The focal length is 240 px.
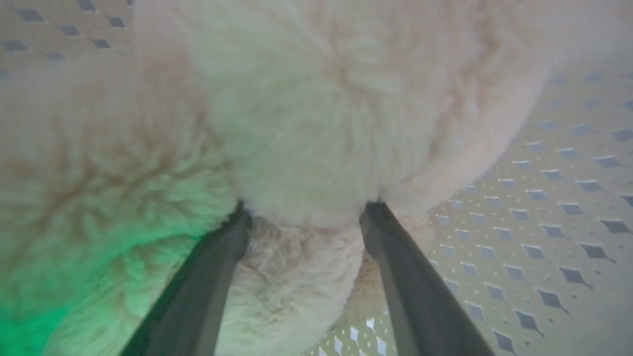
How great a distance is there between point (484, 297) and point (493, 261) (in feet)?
0.056

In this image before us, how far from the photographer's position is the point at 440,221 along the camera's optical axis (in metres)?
0.143

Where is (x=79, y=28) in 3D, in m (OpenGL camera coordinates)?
(-0.103, 0.064, -0.101)

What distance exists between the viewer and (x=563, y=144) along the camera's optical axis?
10.9 centimetres

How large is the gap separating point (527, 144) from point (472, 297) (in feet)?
0.284

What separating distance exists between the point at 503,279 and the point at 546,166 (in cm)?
5.9

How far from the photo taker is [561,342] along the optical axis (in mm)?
77

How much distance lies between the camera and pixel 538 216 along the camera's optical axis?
10.4cm

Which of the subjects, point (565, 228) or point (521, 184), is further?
point (521, 184)

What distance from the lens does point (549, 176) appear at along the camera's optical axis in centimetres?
10.9

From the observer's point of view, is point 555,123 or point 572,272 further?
point 555,123

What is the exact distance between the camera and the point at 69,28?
9.8cm

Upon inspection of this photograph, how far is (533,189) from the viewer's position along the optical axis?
4.41 inches

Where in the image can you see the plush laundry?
[321,99]

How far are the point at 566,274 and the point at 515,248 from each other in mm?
20

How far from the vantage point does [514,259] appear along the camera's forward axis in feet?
0.336

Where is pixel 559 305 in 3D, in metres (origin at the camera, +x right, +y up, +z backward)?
(0.091, -0.049, -0.082)
